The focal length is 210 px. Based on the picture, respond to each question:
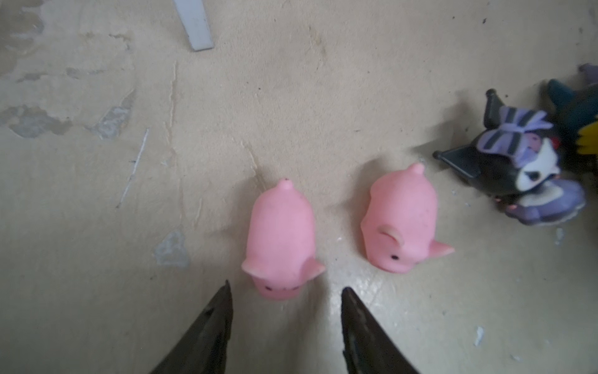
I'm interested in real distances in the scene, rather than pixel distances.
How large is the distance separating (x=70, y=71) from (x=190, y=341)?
13.9 centimetres

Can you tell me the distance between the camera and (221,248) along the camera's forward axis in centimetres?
10.6

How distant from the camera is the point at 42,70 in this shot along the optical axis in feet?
0.357

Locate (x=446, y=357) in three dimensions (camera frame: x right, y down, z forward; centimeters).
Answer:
(8.4, 8.7, 11.0)

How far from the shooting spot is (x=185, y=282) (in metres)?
0.102

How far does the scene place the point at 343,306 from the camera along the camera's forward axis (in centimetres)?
9.1

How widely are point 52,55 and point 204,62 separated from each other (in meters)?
0.078

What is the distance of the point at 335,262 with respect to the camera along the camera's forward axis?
111 mm

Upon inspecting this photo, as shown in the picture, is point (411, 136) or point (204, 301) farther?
point (411, 136)

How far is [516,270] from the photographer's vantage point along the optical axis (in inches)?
4.80

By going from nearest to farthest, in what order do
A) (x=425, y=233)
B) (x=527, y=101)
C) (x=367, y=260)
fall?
(x=425, y=233)
(x=367, y=260)
(x=527, y=101)

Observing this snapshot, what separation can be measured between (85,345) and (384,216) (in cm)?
14.5

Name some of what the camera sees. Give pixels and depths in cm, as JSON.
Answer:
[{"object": "smooth pink pig", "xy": [279, 236], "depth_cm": 8.6}]

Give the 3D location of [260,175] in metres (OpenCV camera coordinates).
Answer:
(-0.014, -0.002, 0.113)

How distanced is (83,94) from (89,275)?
8.5cm

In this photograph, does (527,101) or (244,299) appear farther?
(527,101)

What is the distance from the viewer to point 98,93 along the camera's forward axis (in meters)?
0.110

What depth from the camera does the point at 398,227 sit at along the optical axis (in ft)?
0.302
